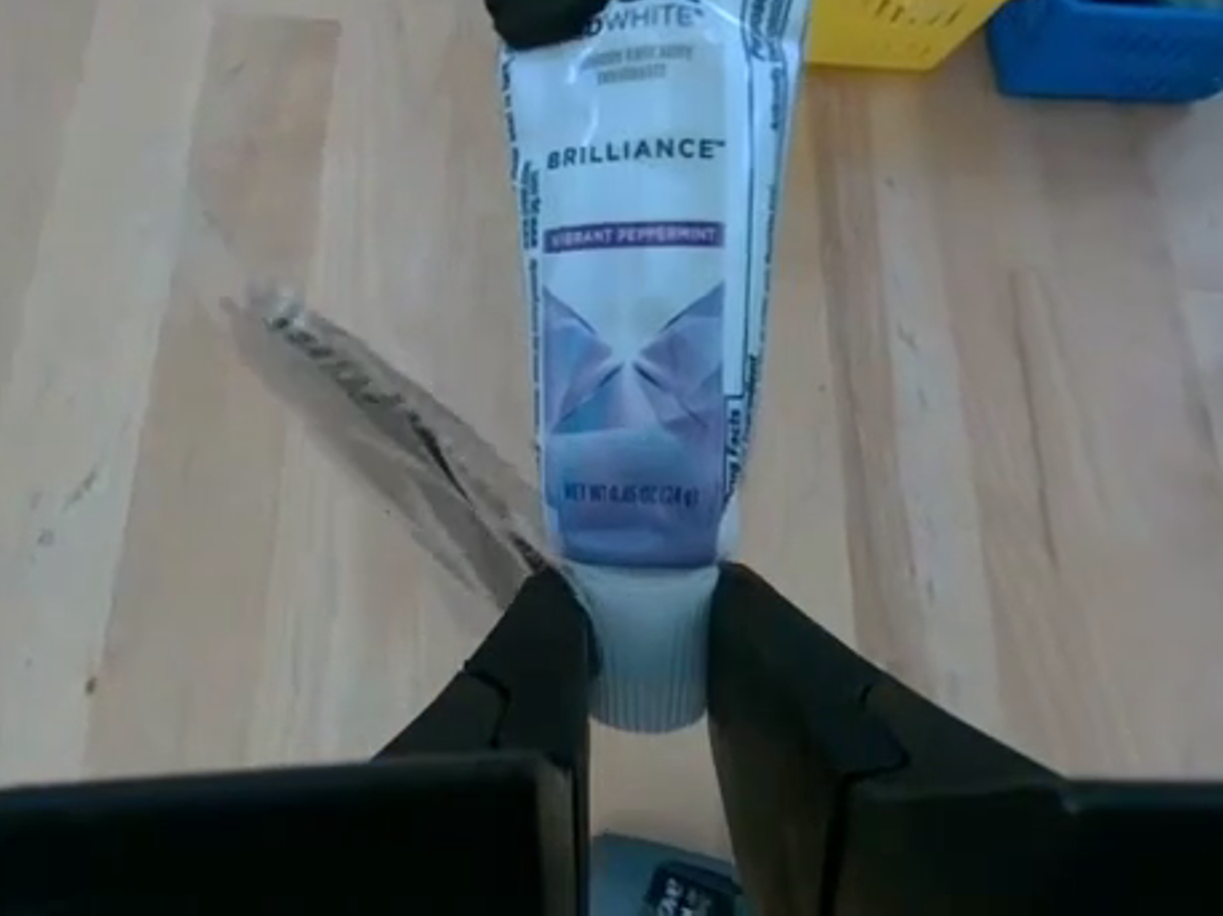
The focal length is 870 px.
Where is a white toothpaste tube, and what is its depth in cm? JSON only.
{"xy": [636, 303], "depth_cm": 8.8}
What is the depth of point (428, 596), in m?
0.27
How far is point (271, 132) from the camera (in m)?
0.32
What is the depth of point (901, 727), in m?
0.07
